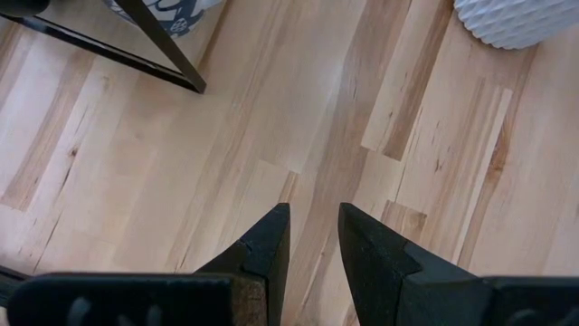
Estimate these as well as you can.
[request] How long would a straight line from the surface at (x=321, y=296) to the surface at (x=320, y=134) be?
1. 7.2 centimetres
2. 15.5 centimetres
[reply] 2.
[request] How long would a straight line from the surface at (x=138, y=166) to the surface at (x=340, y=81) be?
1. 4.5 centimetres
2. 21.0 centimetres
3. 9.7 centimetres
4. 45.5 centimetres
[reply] 2.
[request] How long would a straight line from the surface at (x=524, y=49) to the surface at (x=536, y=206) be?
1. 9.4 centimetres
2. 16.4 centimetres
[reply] 2.
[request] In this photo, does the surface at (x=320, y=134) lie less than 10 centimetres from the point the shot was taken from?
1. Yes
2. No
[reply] 2.
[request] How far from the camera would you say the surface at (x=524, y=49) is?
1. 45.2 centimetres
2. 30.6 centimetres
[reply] 2.
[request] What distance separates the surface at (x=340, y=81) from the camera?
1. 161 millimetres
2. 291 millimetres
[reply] 2.
